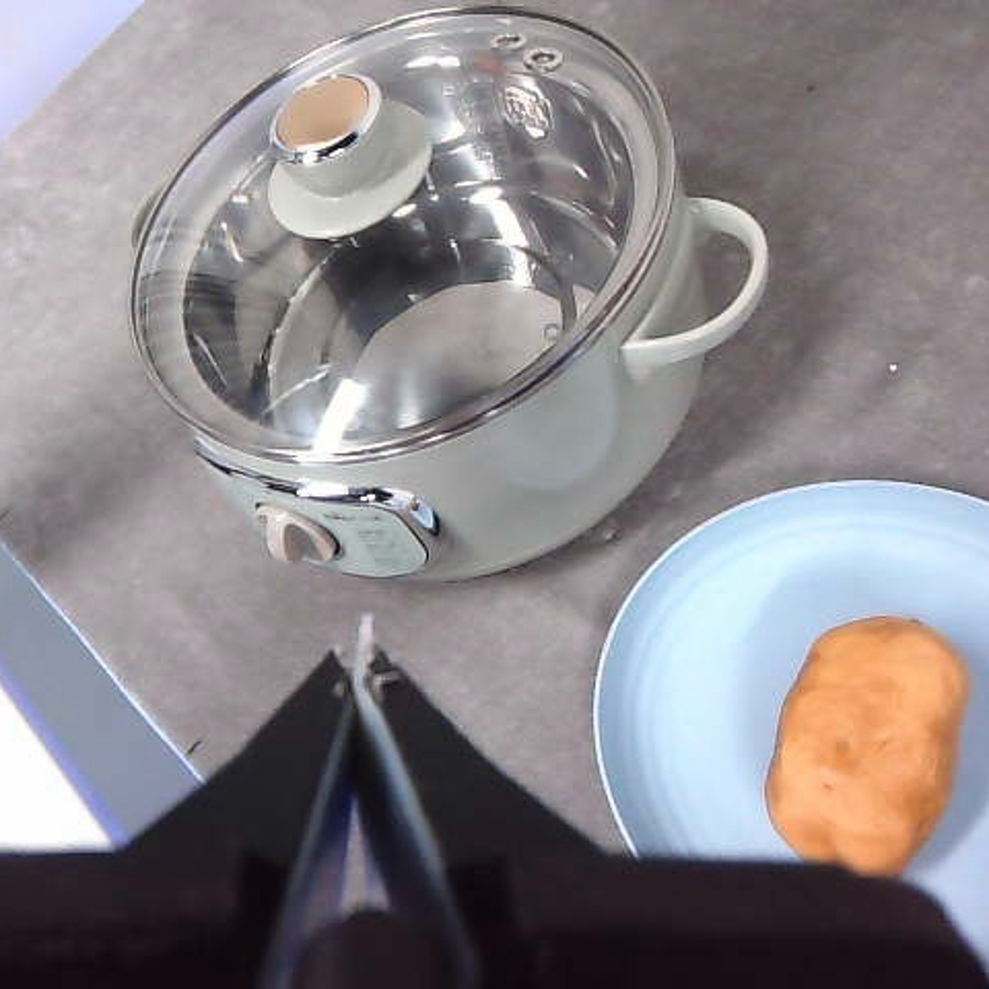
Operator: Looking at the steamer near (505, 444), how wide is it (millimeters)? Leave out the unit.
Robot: 231
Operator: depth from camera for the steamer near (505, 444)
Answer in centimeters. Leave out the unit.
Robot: 35.0
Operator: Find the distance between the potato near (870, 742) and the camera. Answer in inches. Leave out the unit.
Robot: 12.2
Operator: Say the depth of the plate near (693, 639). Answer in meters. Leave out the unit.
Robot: 0.393
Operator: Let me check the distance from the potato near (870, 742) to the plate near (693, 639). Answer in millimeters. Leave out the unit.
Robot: 91
